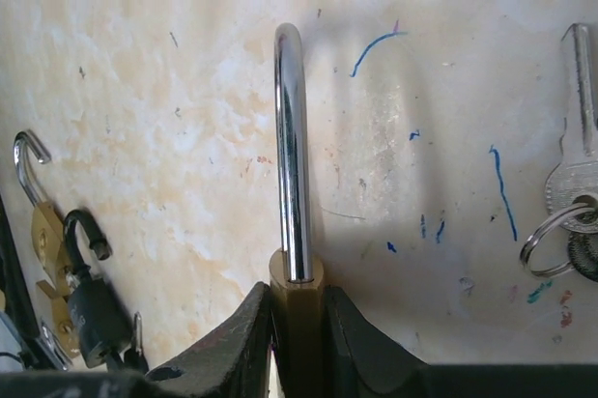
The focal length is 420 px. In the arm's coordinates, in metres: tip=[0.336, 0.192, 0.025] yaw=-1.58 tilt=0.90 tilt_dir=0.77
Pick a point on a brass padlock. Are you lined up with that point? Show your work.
Brass padlock: at (298, 386)
Spot straight below the gripper: (324, 283)
Gap right in the picture ≈ 0.018 m (measured parallel to the ground, though from here the point appears left of the landing spot)
Gap up in the picture ≈ -0.018 m
Picture right, in the arm's axes = (cos(yaw), sin(yaw)) = (cos(-1.58), sin(-1.58)) = (-0.009, -1.000)
Picture up, in the arm's axes = (-sin(yaw), cos(yaw)) = (1.000, -0.009)
Move = gap right × picture right + gap up × picture up = 0.018 × (-0.009, -1.000) + (-0.018) × (1.000, -0.009) = (-0.018, -0.018) m
New position = tip + move = (0.336, 0.192) + (-0.018, -0.018) = (0.318, 0.174) m
Distance to move = √((-0.018)² + (-0.018)²) = 0.025 m
Lined up (within 0.02 m)? 0.025 ≥ 0.02, so no
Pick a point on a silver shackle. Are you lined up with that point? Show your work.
Silver shackle: at (290, 145)
Spot straight below the gripper: (324, 283)
Gap right in the picture ≈ 0.009 m (measured parallel to the ground, though from here the point appears left of the landing spot)
Gap up in the picture ≈ 0.052 m
Picture right, in the arm's axes = (cos(yaw), sin(yaw)) = (cos(-1.58), sin(-1.58)) = (-0.009, -1.000)
Picture up, in the arm's axes = (-sin(yaw), cos(yaw)) = (1.000, -0.009)
Move = gap right × picture right + gap up × picture up = 0.009 × (-0.009, -1.000) + 0.052 × (1.000, -0.009) = (0.052, -0.009) m
New position = tip + move = (0.336, 0.192) + (0.052, -0.009) = (0.388, 0.183) m
Distance to move = √(0.052² + (-0.009)²) = 0.053 m
Lined up (within 0.02 m)? 0.053 ≥ 0.02, so no
